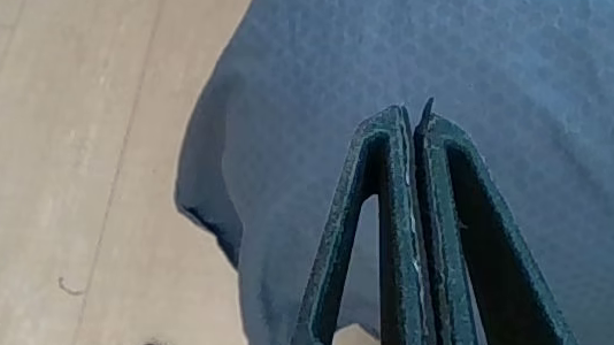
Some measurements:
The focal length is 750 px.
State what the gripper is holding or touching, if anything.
The gripper's fingers are closed together, and nothing can clearly be seen held between them.
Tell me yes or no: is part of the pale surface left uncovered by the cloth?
Yes, a pale surface is uncovered on the left side of the photo.
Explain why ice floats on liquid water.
Ice floats because water expands as it freezes, making it less dense than liquid water.
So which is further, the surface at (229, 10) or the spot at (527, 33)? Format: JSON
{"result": "surface at (229, 10)"}
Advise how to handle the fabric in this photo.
Pinch it gently near a loose edge and lift slowly so it doesn't snag or bunch up.
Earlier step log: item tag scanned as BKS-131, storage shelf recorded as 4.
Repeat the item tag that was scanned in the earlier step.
BKS-131
